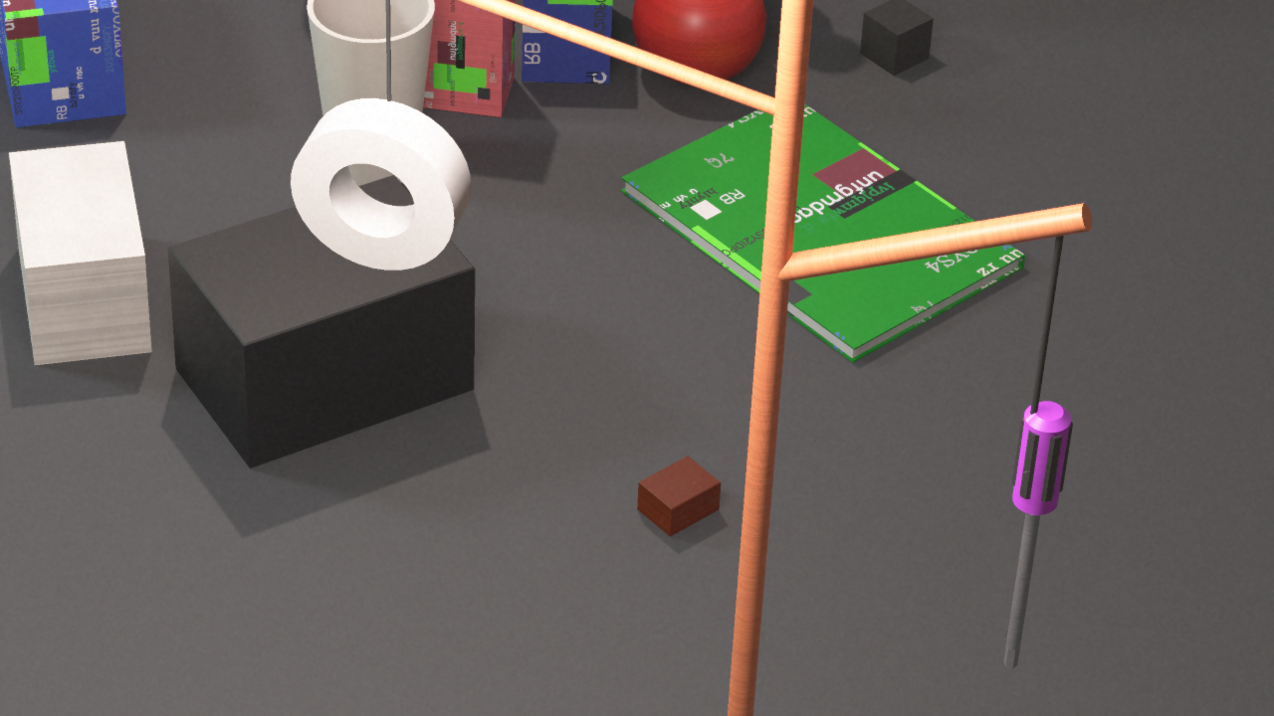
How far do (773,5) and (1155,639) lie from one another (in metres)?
0.536

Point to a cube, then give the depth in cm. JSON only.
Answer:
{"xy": [896, 36], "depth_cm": 193.3}

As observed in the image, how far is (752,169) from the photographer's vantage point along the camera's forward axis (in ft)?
6.111

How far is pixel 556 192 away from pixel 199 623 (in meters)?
0.369

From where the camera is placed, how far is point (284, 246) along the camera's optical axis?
66.38 inches

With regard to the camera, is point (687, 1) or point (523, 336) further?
point (687, 1)

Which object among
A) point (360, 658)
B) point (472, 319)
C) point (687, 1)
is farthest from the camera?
point (687, 1)

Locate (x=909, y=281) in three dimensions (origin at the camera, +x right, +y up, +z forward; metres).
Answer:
(0.141, 0.039, 1.794)

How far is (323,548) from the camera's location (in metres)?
1.639

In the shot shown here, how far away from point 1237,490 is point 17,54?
683mm

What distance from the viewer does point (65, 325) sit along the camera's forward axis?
1721 mm

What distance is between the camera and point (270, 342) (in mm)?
1636

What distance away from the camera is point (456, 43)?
1.878 meters

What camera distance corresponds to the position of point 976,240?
117.0 cm

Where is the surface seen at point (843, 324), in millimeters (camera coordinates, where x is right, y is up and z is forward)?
(105, 17, 1765)

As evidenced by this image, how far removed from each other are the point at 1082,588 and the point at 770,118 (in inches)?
14.95

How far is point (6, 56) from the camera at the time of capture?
187.1cm

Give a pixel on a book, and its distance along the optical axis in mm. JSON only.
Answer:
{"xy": [830, 211], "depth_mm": 1837}
